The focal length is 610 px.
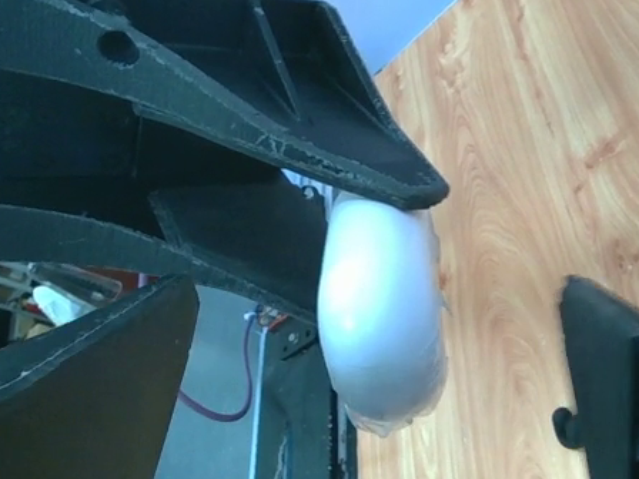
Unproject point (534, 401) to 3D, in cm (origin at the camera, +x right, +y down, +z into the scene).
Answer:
(14.3, 10.8, 39.6)

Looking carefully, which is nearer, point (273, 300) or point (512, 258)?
point (273, 300)

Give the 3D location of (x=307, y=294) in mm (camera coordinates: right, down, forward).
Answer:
(-3, 14, 165)

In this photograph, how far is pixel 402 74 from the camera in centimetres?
71.8

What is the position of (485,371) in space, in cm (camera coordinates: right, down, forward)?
(12.2, 9.7, 44.0)

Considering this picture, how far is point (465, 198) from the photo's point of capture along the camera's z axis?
1.747ft

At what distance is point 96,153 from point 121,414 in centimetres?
9.1

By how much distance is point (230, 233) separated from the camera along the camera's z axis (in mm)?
180

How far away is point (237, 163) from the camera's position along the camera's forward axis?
202 mm

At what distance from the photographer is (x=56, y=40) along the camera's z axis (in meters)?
0.144

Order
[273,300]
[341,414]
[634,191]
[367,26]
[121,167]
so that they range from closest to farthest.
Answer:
1. [273,300]
2. [121,167]
3. [634,191]
4. [341,414]
5. [367,26]

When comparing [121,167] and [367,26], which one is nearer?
[121,167]

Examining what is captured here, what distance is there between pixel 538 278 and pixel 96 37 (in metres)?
0.364

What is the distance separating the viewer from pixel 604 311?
0.108 m

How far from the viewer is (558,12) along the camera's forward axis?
0.524 meters

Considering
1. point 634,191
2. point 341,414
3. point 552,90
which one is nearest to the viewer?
point 634,191

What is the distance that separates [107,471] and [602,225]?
1.226 ft

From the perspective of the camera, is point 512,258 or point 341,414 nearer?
point 512,258

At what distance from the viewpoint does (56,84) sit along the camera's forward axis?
168 mm

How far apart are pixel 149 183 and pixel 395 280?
101 mm

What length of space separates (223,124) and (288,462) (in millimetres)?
511

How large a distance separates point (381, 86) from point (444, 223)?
0.268 metres

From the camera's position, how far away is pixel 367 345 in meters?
0.115
